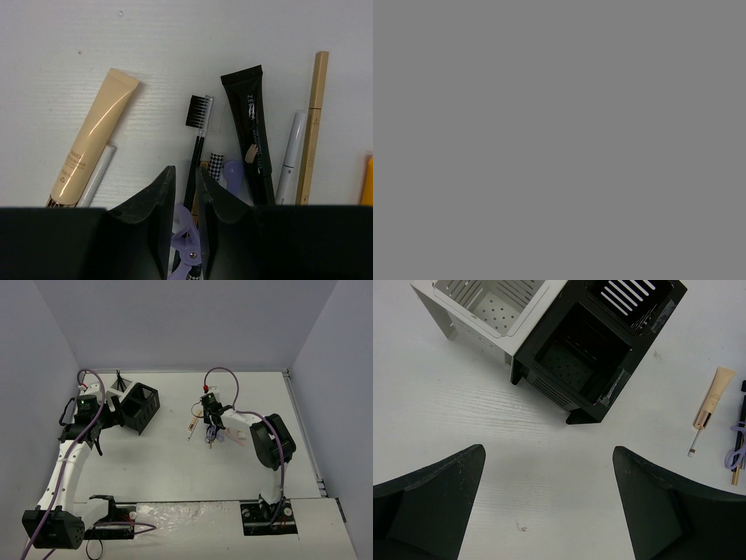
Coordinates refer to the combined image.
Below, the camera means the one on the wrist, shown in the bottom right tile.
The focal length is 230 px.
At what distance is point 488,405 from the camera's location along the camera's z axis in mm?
331

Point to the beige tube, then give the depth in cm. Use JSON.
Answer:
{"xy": [713, 393], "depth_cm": 39.7}

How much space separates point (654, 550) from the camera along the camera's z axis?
0.290ft

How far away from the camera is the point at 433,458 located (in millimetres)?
314

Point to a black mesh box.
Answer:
(577, 361)

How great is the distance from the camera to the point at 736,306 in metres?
0.428

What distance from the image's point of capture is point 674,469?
1.279 feet

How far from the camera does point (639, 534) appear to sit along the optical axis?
0.342 feet

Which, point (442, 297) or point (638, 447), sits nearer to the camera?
point (442, 297)

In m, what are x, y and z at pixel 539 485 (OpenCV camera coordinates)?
(-0.027, 0.093, 0.342)

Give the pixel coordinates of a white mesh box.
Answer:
(484,303)

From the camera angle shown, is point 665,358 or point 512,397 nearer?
point 512,397

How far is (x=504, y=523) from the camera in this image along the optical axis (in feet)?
1.082

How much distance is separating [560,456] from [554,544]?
13.4 centimetres

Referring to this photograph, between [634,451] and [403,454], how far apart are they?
342 mm

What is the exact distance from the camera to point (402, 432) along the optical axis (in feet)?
1.006

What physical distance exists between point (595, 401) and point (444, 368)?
22.6 cm

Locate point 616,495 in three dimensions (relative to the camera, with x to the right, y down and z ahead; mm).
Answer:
(95, 116, 366)

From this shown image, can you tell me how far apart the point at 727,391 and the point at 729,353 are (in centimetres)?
7.2

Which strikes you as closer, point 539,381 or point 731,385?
point 539,381
